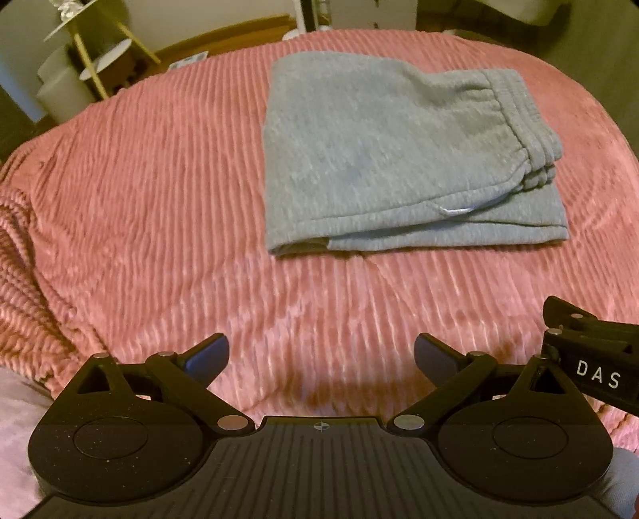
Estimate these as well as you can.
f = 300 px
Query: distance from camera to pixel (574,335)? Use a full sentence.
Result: Measured from the camera, pixel (574,335) is 8.1 cm away.
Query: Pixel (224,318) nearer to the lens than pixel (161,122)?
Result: yes
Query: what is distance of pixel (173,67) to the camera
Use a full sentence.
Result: The distance from the camera to pixel (173,67) is 129.1 cm.
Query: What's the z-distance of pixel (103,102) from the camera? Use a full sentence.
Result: The distance between the lens and pixel (103,102) is 45.3 cm.
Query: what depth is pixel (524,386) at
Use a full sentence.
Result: In camera coordinates, pixel (524,386) has a depth of 6.5 cm.
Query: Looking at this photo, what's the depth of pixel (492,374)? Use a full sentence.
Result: From where the picture was taken, pixel (492,374) is about 8.0 cm away.
